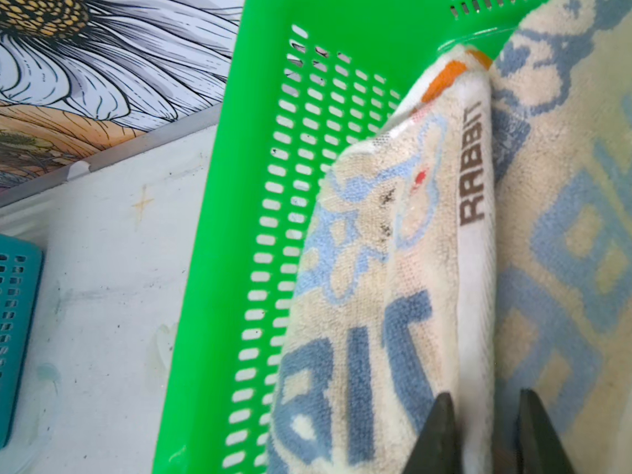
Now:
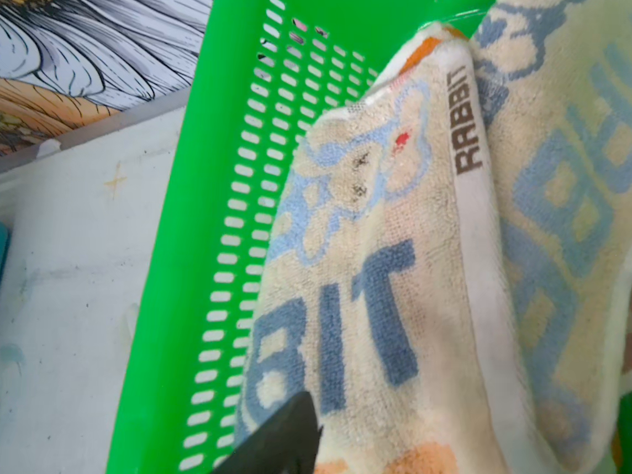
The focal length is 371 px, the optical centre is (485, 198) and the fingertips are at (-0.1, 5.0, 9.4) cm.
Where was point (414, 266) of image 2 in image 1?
[432, 317]
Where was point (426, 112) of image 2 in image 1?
[441, 152]
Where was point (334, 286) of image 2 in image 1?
[363, 329]
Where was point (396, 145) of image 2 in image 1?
[415, 184]
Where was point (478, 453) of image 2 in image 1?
out of view
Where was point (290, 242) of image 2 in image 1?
[317, 279]
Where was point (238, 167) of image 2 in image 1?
[266, 201]
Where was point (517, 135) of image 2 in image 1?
[538, 176]
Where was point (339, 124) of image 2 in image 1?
[365, 157]
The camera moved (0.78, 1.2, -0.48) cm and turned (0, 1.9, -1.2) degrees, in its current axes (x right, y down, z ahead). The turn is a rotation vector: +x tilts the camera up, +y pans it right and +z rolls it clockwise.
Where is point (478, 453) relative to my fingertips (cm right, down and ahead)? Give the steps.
Same point in image 1: out of view, so can't triangulate
Depth by eye ≈ 9.9 cm
Right of the camera ≈ -0.2 cm
Down from the camera ≈ 6.3 cm
From the fingertips = (right, down, depth) - fingertips = (-0.2, 6.3, 9.9) - (-0.1, 5.0, 9.4) = (-0.1, 1.3, 0.5) cm
Between the fingers? maybe
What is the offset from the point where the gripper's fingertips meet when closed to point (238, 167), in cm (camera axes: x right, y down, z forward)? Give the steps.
Same point in image 1: (266, 201)
Lens distortion: small
Without the rotation = (266, 201) rotated by (0, -1.9, 1.2) degrees = (249, 196)
Parallax in y = 196 - 167 = 29 px
Pixels from centre = 196 - 198 = -2 px
Depth = (focal length * move down - pixels from centre * move ahead) / parallax = (371 * 1.2 - (-2) * (-0.48)) / 29 = (445.2 - 0.96) / 29 = 444.24 / 29 = 15.3 cm
Right of the camera = (x - centre x) * depth / focal length = (238 - 485) * 15.3 / 371 = -10.2 cm
Down from the camera = (y - centre y) * depth / focal length = (167 - 198) * 15.3 / 371 = -1.3 cm
From the fingertips = (right, down, depth) - fingertips = (-10.2, -1.3, 15.3) - (-0.1, 5.0, 9.4) = (-10.1, -6.3, 5.9) cm
Between the fingers? no
